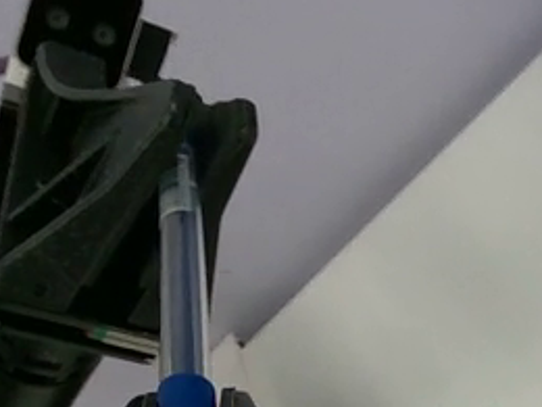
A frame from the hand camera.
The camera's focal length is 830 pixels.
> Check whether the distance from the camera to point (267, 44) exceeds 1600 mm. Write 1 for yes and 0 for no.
0
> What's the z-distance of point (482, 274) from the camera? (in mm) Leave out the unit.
535
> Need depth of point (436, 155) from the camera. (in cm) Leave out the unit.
70.5
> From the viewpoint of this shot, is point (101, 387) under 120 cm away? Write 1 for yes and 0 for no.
1
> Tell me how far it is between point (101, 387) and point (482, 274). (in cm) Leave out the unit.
37.6
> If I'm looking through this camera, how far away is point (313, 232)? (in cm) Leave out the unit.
71.5
